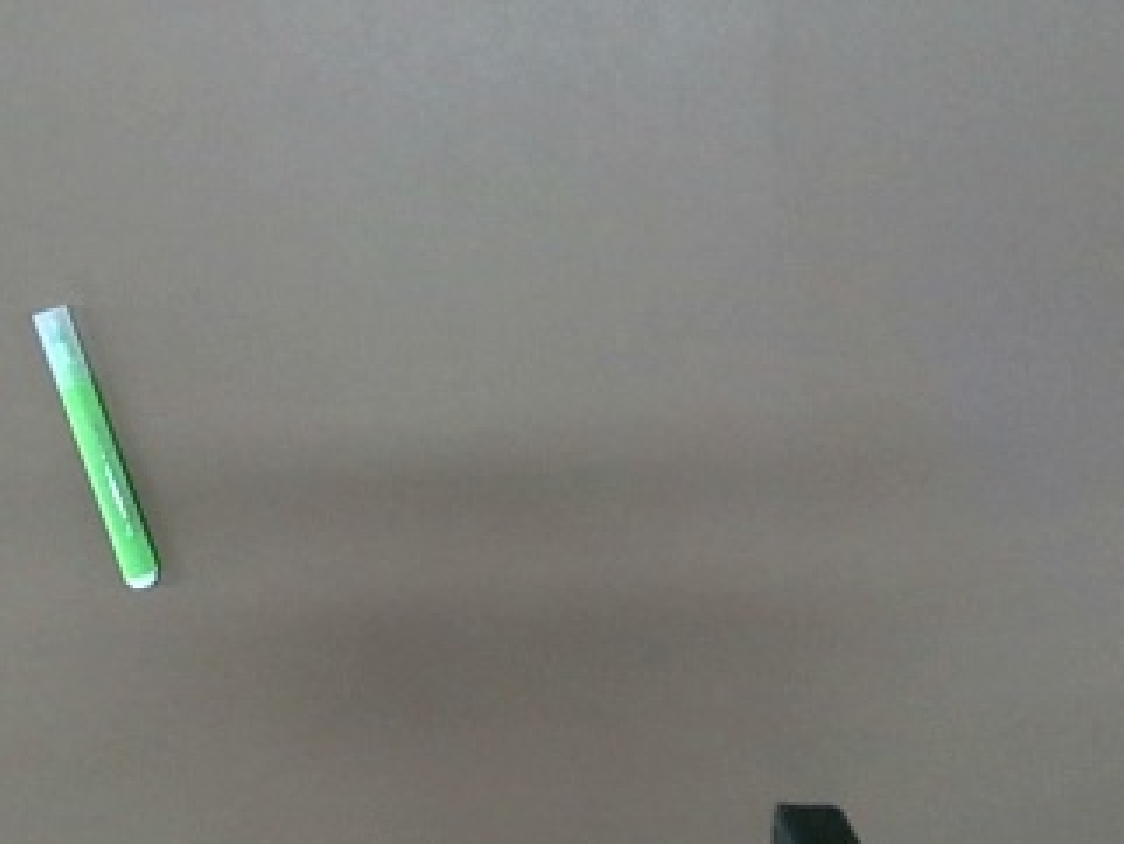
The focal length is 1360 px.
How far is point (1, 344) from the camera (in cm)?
60.2
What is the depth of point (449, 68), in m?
0.574
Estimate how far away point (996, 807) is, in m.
0.613
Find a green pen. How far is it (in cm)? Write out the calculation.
Location: (54, 327)
Edge pixels: (50, 308), (146, 586)
Span in the image = sqrt((146 - 50)^2 + (586 - 308)^2) = 294 px
True span ≈ 13.1 cm
Distance from the camera = focal length * true span / span in the image = 1360 * 13.1 / 294 = 60.6 cm
